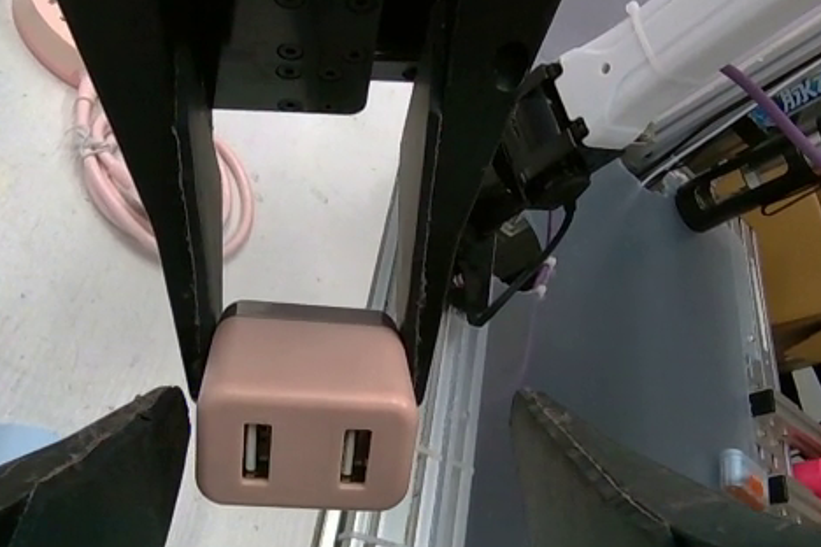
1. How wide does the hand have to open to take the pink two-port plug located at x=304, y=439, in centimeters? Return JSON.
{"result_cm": 3.9}
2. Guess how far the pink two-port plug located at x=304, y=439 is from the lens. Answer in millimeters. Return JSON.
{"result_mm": 123}
